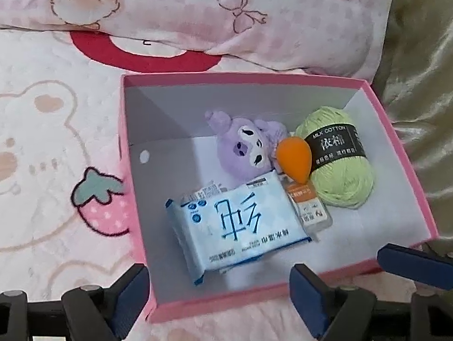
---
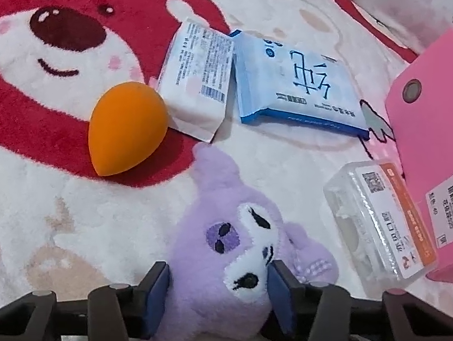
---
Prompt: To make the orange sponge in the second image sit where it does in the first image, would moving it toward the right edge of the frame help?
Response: yes

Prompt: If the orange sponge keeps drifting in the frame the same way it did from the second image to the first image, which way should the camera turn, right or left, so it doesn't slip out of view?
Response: right

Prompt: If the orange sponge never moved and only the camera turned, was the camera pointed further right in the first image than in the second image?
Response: no

